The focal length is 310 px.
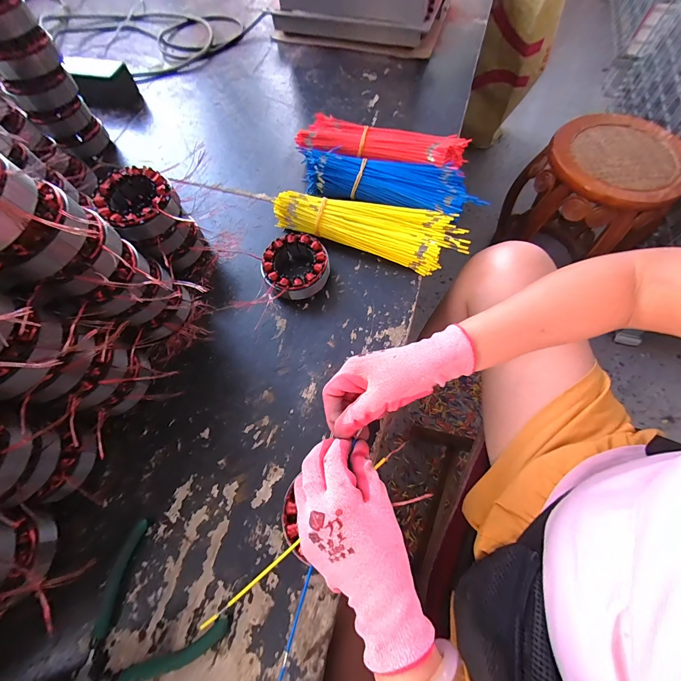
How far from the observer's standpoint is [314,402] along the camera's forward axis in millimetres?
369

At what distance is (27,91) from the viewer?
443 mm

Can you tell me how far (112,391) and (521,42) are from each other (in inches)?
52.07

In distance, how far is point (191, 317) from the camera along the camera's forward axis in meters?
0.423

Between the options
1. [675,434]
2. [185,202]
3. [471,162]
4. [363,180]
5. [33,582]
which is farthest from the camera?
[471,162]

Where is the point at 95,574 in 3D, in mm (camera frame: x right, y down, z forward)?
(-250, 238, 318)

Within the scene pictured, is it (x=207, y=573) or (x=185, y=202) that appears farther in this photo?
(x=185, y=202)

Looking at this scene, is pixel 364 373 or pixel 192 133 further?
pixel 192 133

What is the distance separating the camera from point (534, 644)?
0.271 meters

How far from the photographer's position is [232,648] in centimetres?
28.2

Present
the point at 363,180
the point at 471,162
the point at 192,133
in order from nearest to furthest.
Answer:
the point at 363,180, the point at 192,133, the point at 471,162

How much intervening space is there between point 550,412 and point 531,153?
49.48 inches

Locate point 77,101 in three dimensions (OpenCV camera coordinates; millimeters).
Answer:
(-412, -374, 489)

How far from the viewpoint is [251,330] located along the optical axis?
41.3 cm

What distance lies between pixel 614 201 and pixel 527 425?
640mm

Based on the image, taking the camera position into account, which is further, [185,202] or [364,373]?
[185,202]

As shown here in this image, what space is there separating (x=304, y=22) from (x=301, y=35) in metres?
0.023

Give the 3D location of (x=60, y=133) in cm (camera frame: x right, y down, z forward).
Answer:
(-44.4, -32.8, 49.5)

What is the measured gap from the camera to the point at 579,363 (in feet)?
1.357

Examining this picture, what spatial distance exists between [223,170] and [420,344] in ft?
1.499

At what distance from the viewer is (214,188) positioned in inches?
20.03

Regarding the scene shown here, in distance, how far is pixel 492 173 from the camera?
132.4 centimetres

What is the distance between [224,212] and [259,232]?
75 mm
